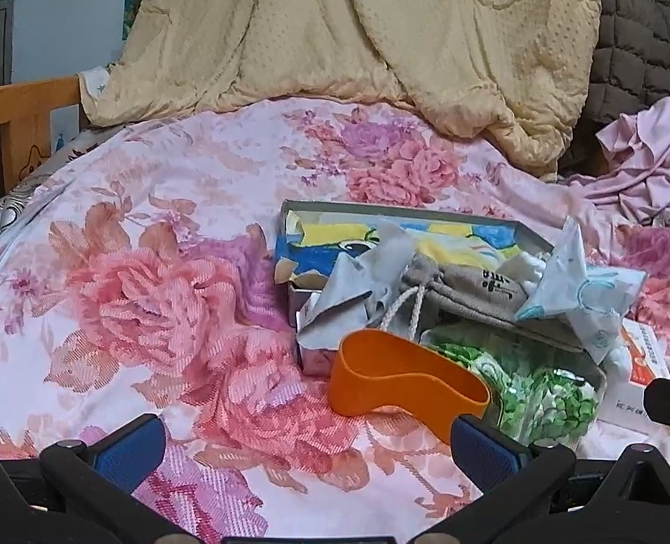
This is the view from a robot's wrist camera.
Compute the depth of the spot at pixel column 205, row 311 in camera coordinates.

around 30.5 cm

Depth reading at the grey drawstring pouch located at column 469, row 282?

around 30.9 cm

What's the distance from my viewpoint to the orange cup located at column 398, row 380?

around 24.3 cm

